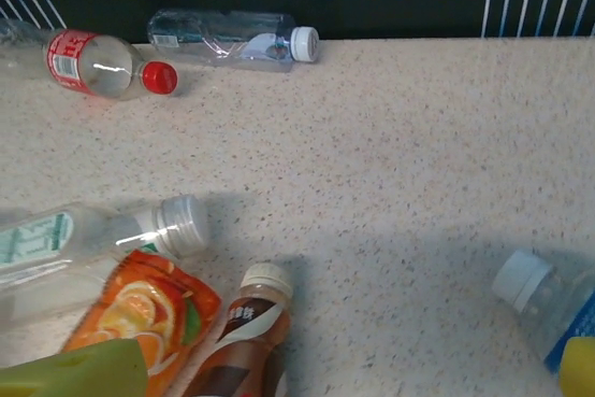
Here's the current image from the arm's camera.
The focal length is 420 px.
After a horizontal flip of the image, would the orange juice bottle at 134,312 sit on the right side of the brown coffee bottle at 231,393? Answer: yes
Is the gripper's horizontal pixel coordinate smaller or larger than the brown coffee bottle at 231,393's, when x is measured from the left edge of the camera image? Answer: larger
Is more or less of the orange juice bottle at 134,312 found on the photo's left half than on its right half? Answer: more
